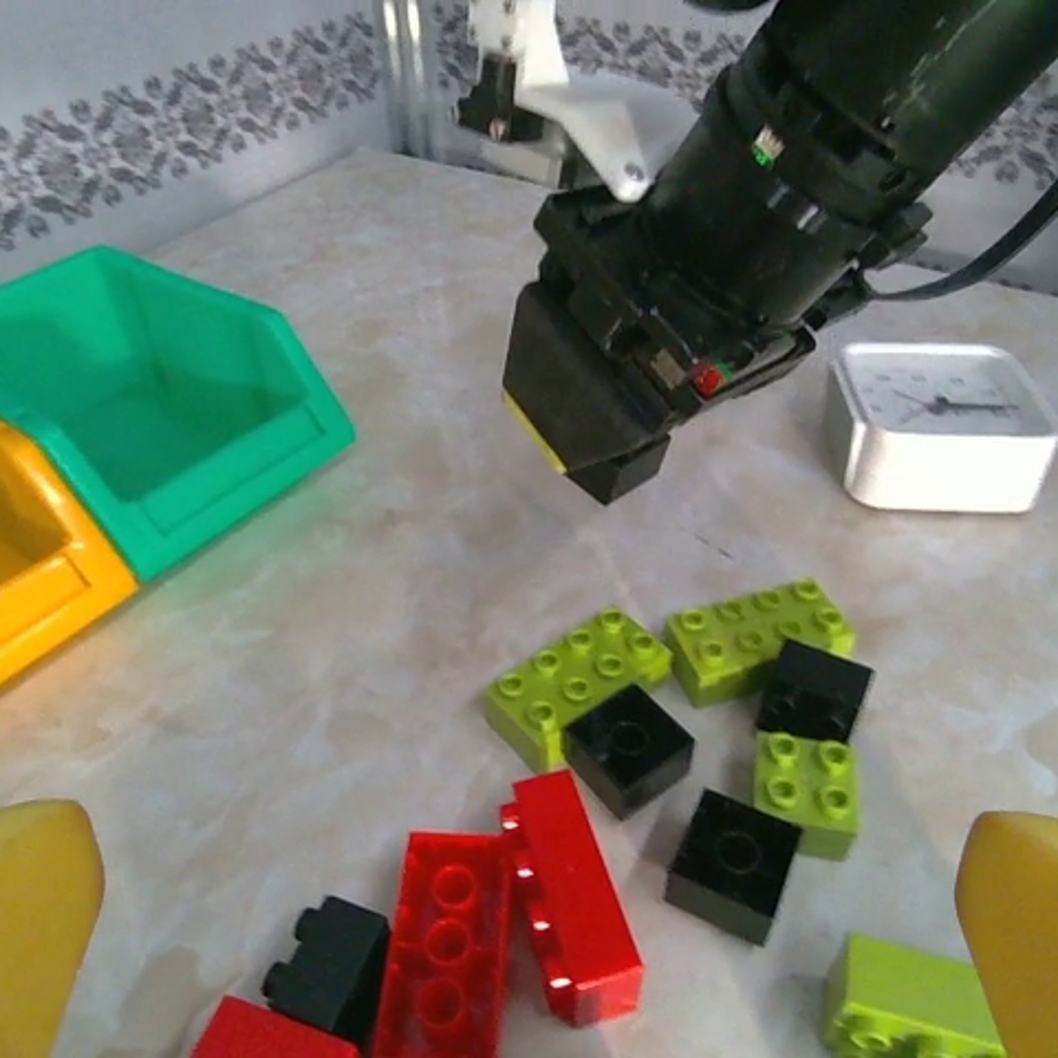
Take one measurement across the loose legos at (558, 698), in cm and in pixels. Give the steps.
Physical size ≈ 6.7 cm
Edge pixels: (508, 742), (643, 626)
Apparent size = √((643 − 508)² + (742 − 626)²) = 178 px
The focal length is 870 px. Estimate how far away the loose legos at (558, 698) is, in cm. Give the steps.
Distance from the camera = focal length × physical size ÷ apparent size = 870 × 6.7 ÷ 178 = 32.7 cm
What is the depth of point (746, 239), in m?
0.22
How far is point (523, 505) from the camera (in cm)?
40.9
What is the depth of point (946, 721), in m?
0.31
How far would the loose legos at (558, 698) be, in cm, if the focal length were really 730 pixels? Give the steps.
Distance from the camera = focal length × physical size ÷ apparent size = 730 × 6.7 ÷ 178 = 27.5 cm
